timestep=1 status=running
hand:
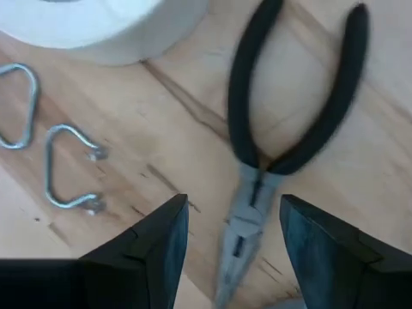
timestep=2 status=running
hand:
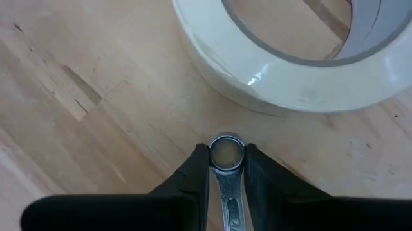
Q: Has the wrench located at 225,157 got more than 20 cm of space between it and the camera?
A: No
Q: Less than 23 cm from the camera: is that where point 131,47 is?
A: Yes
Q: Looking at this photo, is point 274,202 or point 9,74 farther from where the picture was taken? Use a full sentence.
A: In terms of distance to the camera, between point 274,202 and point 9,74 the larger belongs to point 9,74.
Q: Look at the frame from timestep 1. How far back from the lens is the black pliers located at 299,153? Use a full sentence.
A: The black pliers located at 299,153 have a depth from the camera of 12.4 cm.
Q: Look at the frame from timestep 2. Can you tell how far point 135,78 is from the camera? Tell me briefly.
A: Point 135,78 appears at a camera distance of 9.9 cm.
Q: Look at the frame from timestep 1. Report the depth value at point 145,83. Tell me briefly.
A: In camera coordinates, point 145,83 has a depth of 14.1 cm.
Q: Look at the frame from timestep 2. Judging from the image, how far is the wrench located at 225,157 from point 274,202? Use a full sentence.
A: Going straight from the wrench located at 225,157 to point 274,202 covers 3.8 cm.
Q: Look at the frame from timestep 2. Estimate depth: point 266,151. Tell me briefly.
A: In camera coordinates, point 266,151 has a depth of 10.3 cm.
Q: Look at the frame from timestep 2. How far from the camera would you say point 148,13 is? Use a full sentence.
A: From where the picture was taken, point 148,13 is about 9.9 cm away.
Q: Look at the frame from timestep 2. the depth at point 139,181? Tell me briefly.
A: The camera is separated from point 139,181 by 9.9 cm.
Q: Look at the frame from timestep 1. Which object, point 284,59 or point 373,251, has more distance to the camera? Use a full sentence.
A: In terms of distance to the camera, between point 284,59 and point 373,251 the larger belongs to point 284,59.
